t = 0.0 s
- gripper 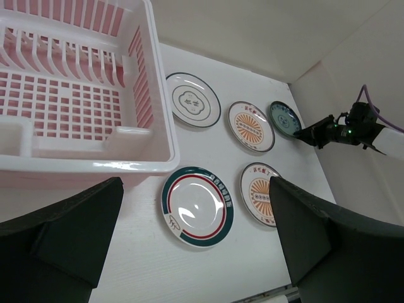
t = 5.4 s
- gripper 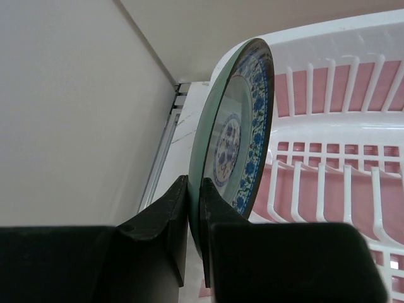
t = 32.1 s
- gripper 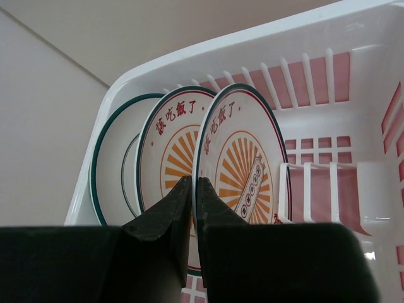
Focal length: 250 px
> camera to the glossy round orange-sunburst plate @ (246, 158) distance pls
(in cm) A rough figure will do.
Roughly 22 centimetres from the viewpoint.
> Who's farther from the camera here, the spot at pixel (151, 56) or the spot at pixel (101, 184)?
It would be the spot at pixel (151, 56).
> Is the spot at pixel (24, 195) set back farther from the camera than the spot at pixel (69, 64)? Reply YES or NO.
NO.
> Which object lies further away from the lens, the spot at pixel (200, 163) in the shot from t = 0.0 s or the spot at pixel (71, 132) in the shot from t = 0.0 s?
The farther one is the spot at pixel (200, 163) in the shot from t = 0.0 s.
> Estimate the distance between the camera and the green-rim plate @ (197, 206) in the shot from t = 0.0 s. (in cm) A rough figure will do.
Looks like 54 centimetres.
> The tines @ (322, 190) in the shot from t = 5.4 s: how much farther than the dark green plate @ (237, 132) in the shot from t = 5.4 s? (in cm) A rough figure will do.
7 centimetres behind.
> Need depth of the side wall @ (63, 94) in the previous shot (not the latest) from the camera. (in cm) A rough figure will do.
Somewhere near 30 centimetres.
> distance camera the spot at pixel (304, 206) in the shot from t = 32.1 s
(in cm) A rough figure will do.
About 27 centimetres from the camera.
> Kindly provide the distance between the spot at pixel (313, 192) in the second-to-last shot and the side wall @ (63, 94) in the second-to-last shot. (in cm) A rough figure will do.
Approximately 31 centimetres.
